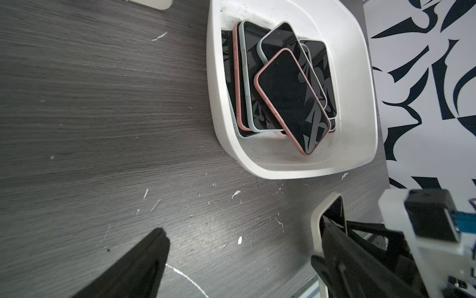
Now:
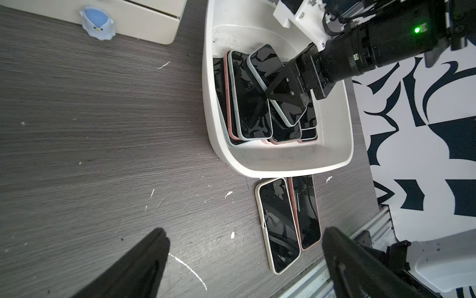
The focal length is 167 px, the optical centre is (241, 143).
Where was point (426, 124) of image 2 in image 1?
[455, 117]
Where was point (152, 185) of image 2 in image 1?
[145, 185]
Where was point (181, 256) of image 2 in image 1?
[181, 266]
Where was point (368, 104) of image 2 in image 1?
[387, 93]
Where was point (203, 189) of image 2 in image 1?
[207, 189]
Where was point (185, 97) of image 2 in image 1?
[186, 78]
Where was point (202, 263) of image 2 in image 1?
[205, 273]
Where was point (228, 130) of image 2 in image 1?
[237, 120]
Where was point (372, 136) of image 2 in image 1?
[390, 129]
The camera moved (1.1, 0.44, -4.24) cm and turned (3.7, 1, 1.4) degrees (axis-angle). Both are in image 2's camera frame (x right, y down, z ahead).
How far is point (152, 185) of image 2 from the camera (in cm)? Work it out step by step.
Same point in image 1: (145, 185)
Lens distortion: small
Without the rotation = (145, 185) rotated by (-3.7, -1, -1.4) degrees = (140, 200)
Shift in y = 200 - 185 = 15 px
Pixels from centre = 200 - 143 = 57 px
Depth = (focal length * move down - pixels from centre * move ahead) / shift = (167 * 0.44 - 57 * (-4.24)) / 15 = (73.48 - (-241.68)) / 15 = 315.16 / 15 = 21.0 cm
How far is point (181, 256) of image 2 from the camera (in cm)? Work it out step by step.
Same point in image 1: (181, 266)
Lens distortion: small, but non-square pixels can throw off triangulation
Depth by eye: about 22.2 cm
